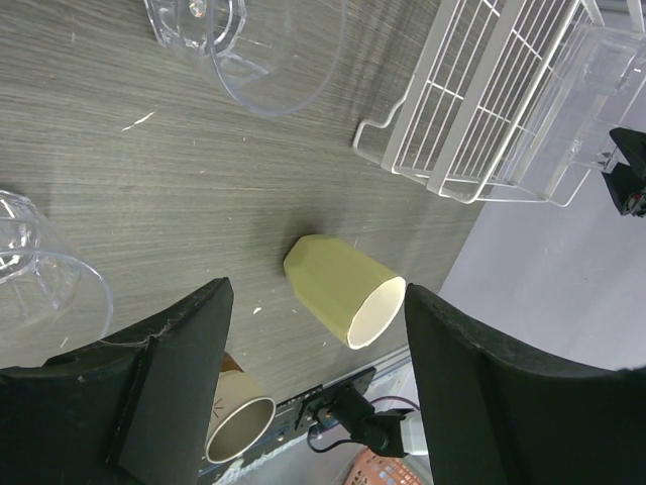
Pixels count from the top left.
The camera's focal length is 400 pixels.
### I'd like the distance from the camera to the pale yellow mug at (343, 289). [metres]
0.36

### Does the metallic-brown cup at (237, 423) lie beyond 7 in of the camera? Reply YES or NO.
YES.

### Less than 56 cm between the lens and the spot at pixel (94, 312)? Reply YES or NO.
YES.

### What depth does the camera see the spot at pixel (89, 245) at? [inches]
11

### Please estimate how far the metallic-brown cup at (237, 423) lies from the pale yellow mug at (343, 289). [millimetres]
183

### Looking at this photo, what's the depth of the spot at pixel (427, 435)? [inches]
5

